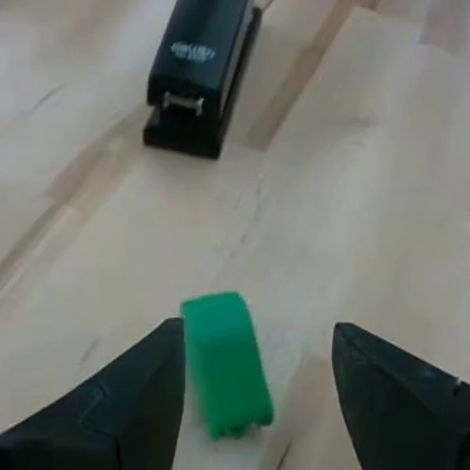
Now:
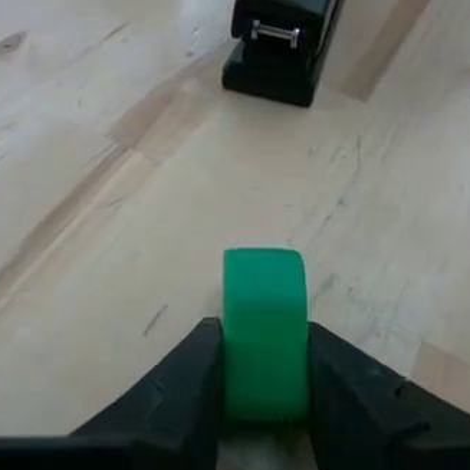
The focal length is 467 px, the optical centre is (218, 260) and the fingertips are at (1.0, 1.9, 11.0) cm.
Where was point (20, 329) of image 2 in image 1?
out of view
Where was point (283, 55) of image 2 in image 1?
[192, 119]
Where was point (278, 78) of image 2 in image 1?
[190, 136]
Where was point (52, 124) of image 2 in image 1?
out of view
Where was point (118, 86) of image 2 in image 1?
[54, 147]
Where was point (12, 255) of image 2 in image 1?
out of view
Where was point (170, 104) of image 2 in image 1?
[99, 162]
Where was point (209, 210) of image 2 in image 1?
[134, 254]
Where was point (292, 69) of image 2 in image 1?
[203, 126]
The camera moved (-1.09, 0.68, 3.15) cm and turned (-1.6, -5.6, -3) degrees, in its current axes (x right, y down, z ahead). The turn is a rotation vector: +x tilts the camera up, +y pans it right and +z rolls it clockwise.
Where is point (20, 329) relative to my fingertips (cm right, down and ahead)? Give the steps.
Same point in image 1: out of view, so can't triangulate
Estimated depth: about 11.7 cm
Right of the camera = (x - centre x) * depth / focal length = (20 - 218) * 11.7 / 467 = -5.0 cm
Down from the camera = (y - centre y) * depth / focal length = (329 - 260) * 11.7 / 467 = 1.7 cm
Offset = (right, down, depth) - fingertips = (-5.0, 1.7, 11.7) - (1.0, 1.9, 11.0) = (-6.0, -0.2, 0.7) cm
Between the fingers? no
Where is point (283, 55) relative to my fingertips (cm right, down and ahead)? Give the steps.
Same point in image 1: (192, 119)
Lens distortion: small
Corrected for the turn = (192, 119) rotated by (1.6, 5.6, 3) degrees = (245, 105)
Shift in y = 105 - 55 = 50 px
Pixels from centre = 105 - 260 = -155 px
Depth = (focal length * move down - pixels from centre * move ahead) / shift = (467 * 0.68 - (-155) * 3.15) / 50 = (317.56 - (-488.25)) / 50 = 805.81 / 50 = 16.1 cm
Right of the camera = (x - centre x) * depth / focal length = (283 - 218) * 16.1 / 467 = 2.2 cm
Down from the camera = (y - centre y) * depth / focal length = (55 - 260) * 16.1 / 467 = -7.1 cm
Offset = (right, down, depth) - fingertips = (2.2, -7.1, 16.1) - (1.0, 1.9, 11.0) = (1.2, -9.0, 5.1) cm
Between the fingers? no
